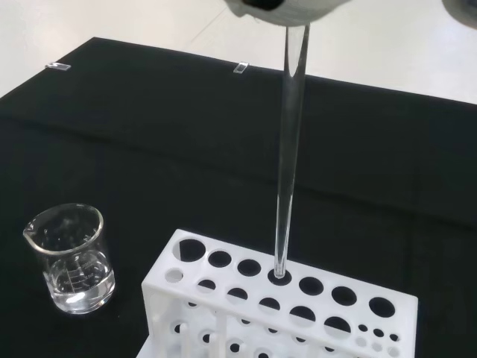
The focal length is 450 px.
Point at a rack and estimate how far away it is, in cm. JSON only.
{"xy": [232, 280], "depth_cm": 40.2}
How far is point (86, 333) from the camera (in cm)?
45.6
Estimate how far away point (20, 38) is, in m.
1.015
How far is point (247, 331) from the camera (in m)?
0.456
